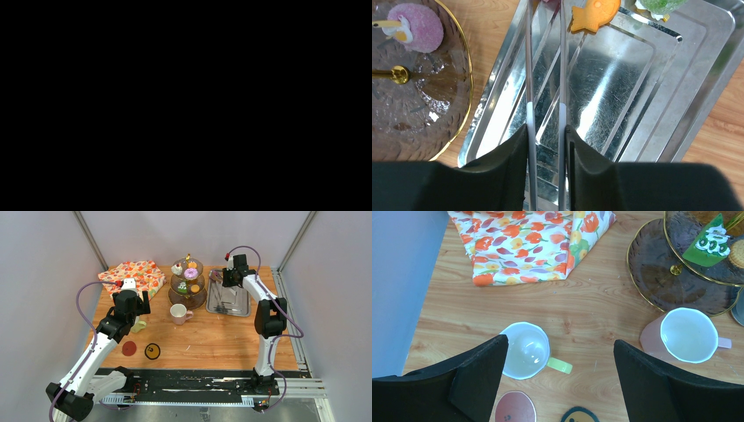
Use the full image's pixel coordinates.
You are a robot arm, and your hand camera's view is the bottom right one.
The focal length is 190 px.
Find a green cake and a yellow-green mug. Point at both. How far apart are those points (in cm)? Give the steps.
Green cake: pixel (709, 241), depth ≈ 26.6 cm
Yellow-green mug: pixel (525, 350), depth ≈ 37.5 cm
Gap in the image plane ≈ 33.0 cm
Depth gap = 37.5 - 26.6 = 10.9 cm
Total distance = √(gap in the image plane² + depth gap²) = √(33.0² + 10.9²) = 34.8 cm
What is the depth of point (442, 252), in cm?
44.4
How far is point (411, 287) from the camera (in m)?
0.407
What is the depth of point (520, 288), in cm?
41.8
